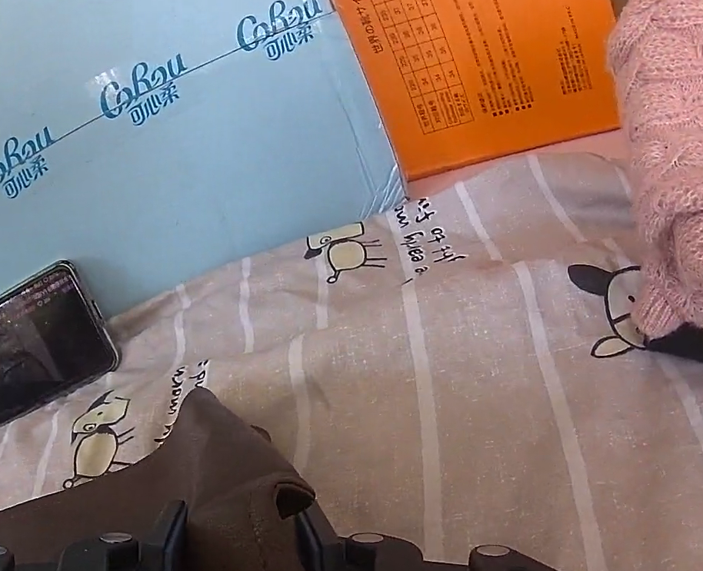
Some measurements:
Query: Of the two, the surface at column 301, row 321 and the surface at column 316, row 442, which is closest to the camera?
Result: The surface at column 316, row 442.
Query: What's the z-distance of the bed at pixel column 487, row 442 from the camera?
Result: 0.179 meters.
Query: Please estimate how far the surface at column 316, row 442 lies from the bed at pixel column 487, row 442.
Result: 0.061 meters.
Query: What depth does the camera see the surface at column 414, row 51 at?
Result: 0.388 meters.
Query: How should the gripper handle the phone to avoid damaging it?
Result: Grip its edges gently, avoiding the screen.
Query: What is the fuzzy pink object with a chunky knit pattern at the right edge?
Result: A piece of pink knitwear
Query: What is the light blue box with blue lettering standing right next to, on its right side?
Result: It is next to an orange box or packet printed with a table.
